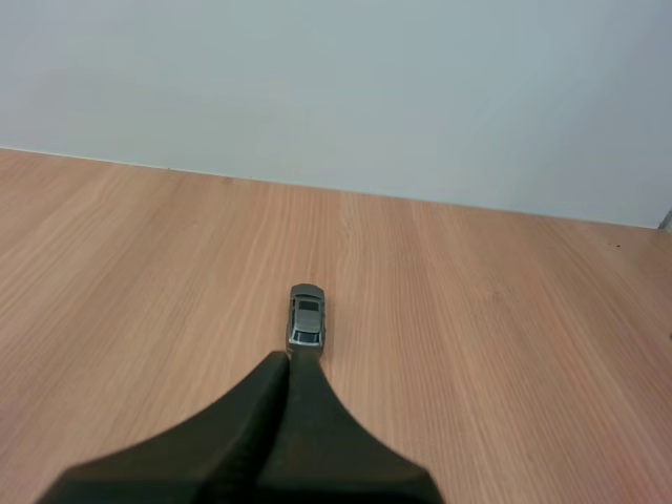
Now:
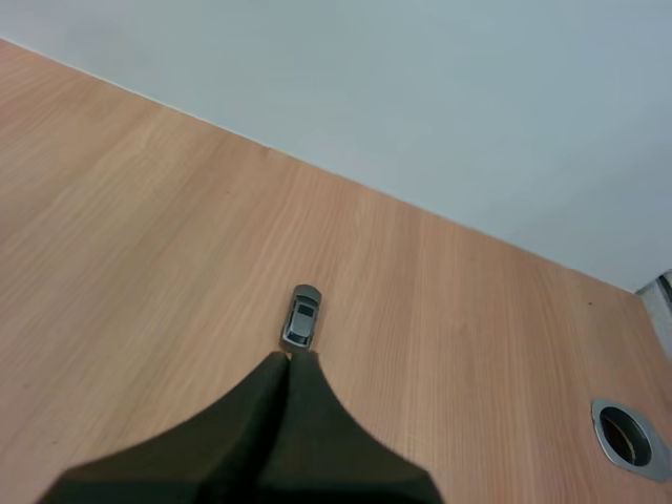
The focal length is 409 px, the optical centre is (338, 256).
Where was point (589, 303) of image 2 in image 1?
[617, 247]
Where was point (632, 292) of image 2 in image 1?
[655, 228]
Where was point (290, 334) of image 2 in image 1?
[296, 333]
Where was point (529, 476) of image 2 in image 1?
[645, 435]
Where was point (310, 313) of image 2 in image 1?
[314, 307]
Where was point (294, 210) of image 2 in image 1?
[272, 224]
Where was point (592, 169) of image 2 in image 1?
[568, 102]
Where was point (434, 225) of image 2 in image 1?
[426, 210]
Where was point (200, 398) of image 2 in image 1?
hidden
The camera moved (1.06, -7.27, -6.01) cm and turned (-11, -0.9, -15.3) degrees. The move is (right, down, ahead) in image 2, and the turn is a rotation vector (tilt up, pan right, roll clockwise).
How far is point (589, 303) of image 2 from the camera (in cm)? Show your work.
Same point in image 1: (617, 247)
Lens distortion: small
Without the rotation = (617, 247) rotated by (11, 0.9, 15.3) degrees = (631, 245)
Shift in y = 245 - 303 = -58 px
Pixels from centre = 245 - 256 = -11 px
Depth = (focal length * move down - pixels from centre * move ahead) / shift = (409 * (-7.27) - (-11) * (-6.01)) / (-58) = (-2973.43 - 66.11) / (-58) = -3039.54 / (-58) = 52.4 cm
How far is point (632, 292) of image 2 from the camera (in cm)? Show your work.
Same point in image 1: (655, 228)
Lens distortion: small
Without the rotation = (655, 228) rotated by (11, 0.9, 15.3) degrees = (676, 236)
Shift in y = 236 - 292 = -56 px
Pixels from centre = 236 - 256 = -20 px
Depth = (focal length * move down - pixels from centre * move ahead) / shift = (409 * (-7.27) - (-20) * (-6.01)) / (-56) = (-2973.43 - 120.2) / (-56) = -3093.63 / (-56) = 55.2 cm
